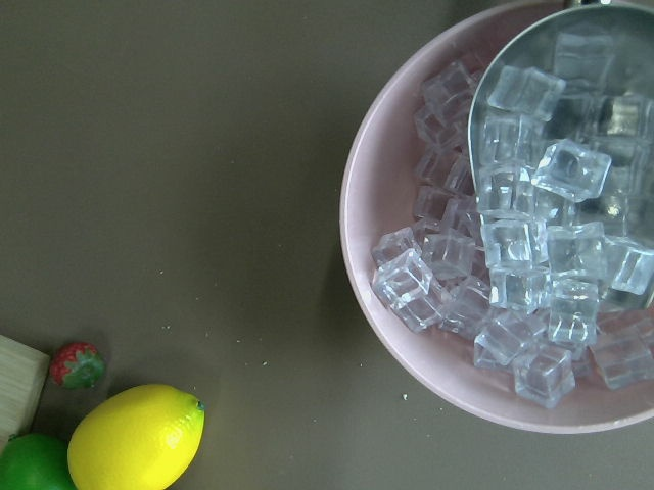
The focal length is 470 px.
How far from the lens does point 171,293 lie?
342 mm

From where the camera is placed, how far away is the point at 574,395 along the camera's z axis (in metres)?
0.24

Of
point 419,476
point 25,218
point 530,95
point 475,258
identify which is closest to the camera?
point 530,95

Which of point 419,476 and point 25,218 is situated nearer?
point 419,476

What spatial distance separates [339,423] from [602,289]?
0.629 ft

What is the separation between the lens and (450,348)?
0.28 metres

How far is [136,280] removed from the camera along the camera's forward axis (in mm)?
345

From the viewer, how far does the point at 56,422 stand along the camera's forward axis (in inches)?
13.90

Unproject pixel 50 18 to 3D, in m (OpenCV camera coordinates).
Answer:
(-0.204, -0.166, 0.346)

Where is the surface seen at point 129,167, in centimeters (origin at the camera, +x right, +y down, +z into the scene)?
(-14.4, -5.5, 34.3)

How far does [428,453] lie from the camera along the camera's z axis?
12.75 inches

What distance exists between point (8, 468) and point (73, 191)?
191mm

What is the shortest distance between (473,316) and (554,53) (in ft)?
0.45

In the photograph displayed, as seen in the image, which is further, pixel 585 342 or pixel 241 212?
pixel 241 212

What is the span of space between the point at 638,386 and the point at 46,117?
41.3 centimetres

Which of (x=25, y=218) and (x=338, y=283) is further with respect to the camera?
(x=25, y=218)

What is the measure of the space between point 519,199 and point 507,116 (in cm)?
4.1

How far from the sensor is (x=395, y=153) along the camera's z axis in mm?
277

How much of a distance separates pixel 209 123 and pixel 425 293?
0.20 m

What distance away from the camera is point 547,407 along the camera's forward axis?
0.23m

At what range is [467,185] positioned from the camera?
0.883 feet

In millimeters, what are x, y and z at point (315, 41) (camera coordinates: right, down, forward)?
(-9, -140, 326)

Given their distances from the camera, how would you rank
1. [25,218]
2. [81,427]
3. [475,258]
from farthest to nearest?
[25,218]
[81,427]
[475,258]
